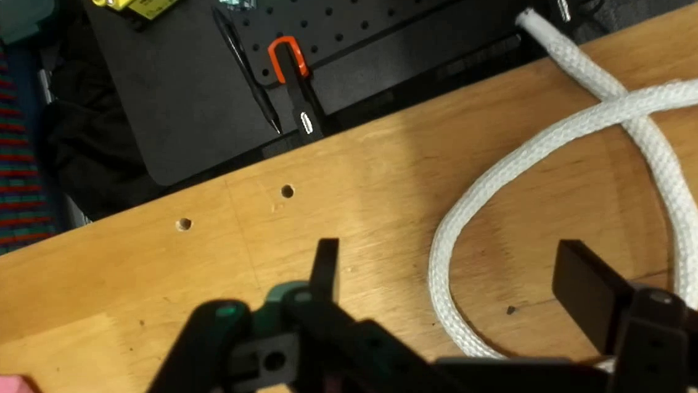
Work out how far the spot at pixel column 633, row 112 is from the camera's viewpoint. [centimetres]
~24.2 cm
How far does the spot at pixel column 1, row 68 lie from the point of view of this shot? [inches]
~50.9 in
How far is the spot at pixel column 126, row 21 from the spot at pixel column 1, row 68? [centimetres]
~111.7 cm
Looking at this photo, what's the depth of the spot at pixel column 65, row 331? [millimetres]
~359 mm
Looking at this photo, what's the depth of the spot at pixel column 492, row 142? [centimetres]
~28.0 cm
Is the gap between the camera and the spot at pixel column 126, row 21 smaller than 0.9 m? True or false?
true
